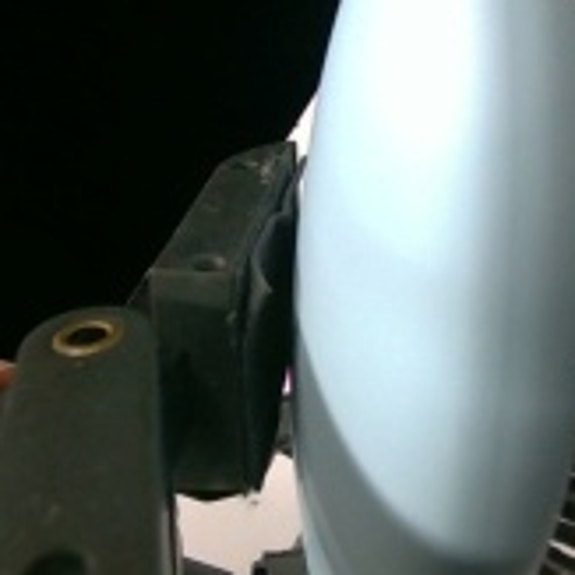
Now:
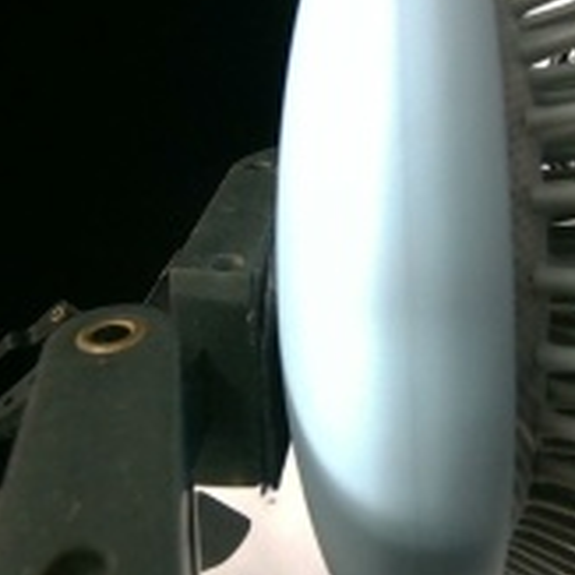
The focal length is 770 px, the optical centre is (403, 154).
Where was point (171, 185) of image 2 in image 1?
[186, 123]
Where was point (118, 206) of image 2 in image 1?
[131, 139]
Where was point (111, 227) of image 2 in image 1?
[122, 160]
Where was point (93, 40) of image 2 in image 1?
out of view
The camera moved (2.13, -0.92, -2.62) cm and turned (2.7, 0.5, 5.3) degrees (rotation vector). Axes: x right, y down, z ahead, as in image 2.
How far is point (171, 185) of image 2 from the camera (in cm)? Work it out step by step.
Same point in image 1: (186, 123)
Lens distortion: small
With the camera's turn undone = (186, 123) rotated by (-2.7, -0.5, -5.3) degrees = (179, 180)
Parallax in x = 179 - 171 = 8 px, too small to triangulate
Depth: about 121.0 cm
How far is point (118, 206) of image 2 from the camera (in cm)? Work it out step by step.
Same point in image 1: (131, 139)
Lens distortion: small
With the camera's turn undone = (131, 139) rotated by (-2.7, -0.5, -5.3) degrees = (125, 201)
Parallax in x = 125 - 118 = 7 px, too small to triangulate
Depth: about 116.5 cm
